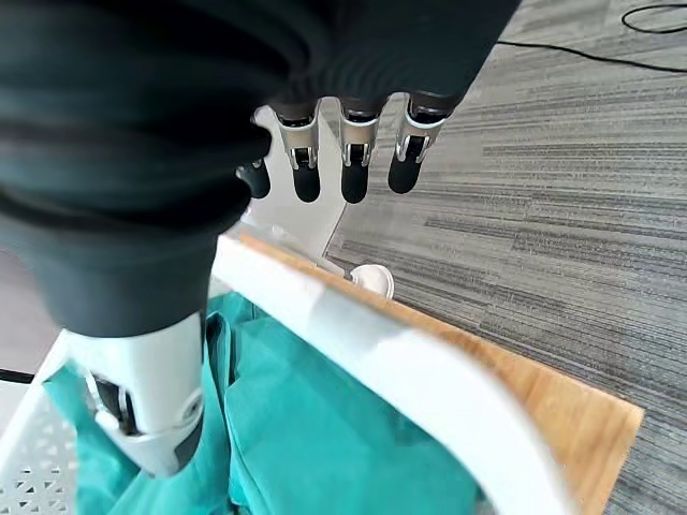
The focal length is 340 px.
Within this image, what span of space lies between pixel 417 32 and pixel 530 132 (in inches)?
29.16

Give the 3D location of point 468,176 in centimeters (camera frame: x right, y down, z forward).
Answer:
(29.6, -20.1, 71.3)

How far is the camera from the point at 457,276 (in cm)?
64.7

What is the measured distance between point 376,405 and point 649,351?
0.516m

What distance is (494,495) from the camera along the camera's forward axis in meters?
0.071

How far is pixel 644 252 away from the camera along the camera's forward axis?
0.481m

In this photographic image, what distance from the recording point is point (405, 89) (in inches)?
3.31

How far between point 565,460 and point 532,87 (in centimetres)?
83.6

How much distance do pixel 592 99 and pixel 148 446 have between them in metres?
0.821

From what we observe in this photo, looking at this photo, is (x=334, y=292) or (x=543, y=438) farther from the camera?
(x=334, y=292)

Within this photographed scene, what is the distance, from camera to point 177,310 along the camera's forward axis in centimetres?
6.2

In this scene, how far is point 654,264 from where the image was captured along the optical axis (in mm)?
469

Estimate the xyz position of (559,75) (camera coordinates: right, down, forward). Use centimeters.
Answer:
(45.6, -38.6, 66.5)

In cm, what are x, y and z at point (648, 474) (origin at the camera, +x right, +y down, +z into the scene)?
(38.5, 24.3, 39.7)

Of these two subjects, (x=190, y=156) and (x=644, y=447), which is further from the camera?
(x=644, y=447)

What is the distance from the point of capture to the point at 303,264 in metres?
0.135

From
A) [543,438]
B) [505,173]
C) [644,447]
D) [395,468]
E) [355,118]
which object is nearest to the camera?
[543,438]

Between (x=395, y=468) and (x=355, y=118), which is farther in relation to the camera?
(x=355, y=118)

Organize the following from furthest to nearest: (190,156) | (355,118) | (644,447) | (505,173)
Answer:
(505,173) → (644,447) → (355,118) → (190,156)

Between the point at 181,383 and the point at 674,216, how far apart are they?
667 millimetres

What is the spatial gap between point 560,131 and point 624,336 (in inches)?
15.10

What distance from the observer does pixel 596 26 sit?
0.657 meters

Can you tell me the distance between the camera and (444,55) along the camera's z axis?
2.89 inches
